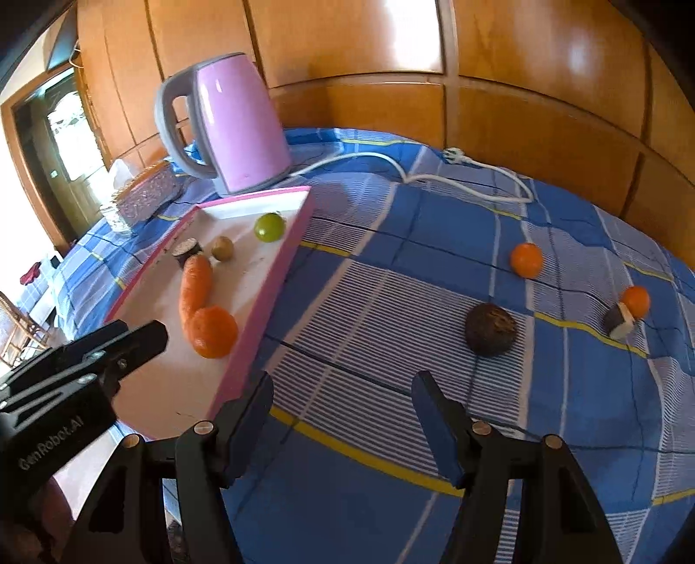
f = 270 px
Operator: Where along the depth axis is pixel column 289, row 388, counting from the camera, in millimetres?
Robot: 168 millimetres or so.
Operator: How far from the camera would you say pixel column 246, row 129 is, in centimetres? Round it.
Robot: 31 centimetres, roughly.
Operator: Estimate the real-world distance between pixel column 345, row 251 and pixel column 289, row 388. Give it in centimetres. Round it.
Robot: About 14 centimetres apart.
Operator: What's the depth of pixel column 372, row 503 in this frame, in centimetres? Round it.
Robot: About 11 centimetres.
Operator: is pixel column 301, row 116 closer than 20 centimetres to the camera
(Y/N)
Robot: N
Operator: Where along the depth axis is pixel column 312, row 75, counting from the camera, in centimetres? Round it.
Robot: The camera is 37 centimetres from pixel column 312, row 75.
